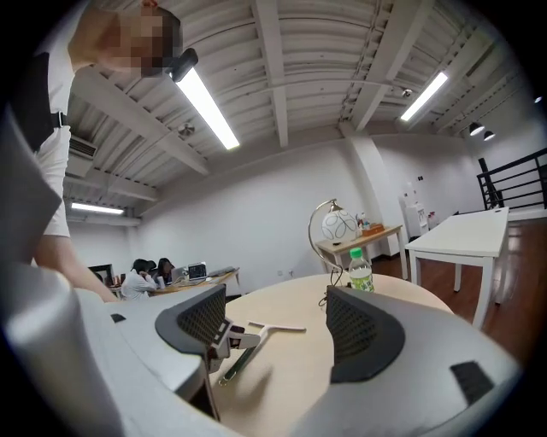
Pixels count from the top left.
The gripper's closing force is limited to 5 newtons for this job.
Depth of the squeegee @ (266, 328) from the viewer? A rough figure will do.
~0.4 m.
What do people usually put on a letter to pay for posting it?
A postage stamp
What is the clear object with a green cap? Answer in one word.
Bottle
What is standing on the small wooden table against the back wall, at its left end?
It is a lamp with a curved arm and a rounded shade.
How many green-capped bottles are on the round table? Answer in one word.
One
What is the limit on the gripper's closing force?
The closing force is limited to 5 newtons.
